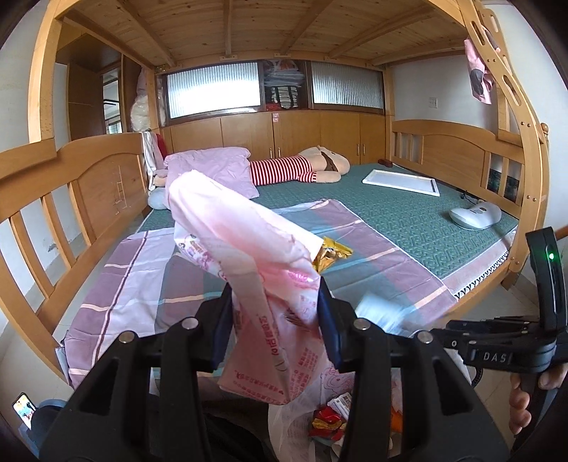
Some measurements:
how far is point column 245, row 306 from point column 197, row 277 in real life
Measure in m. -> 0.50 m.
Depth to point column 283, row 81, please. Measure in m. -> 1.51 m.
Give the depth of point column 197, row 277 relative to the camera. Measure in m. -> 0.55 m.
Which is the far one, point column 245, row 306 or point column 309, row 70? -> Point column 309, row 70.
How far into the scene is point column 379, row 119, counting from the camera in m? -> 1.60 m.
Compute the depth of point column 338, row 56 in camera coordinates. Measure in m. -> 1.27 m.
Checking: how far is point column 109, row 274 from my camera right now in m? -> 0.54 m.
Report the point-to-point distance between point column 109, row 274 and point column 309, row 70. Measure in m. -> 1.81 m.
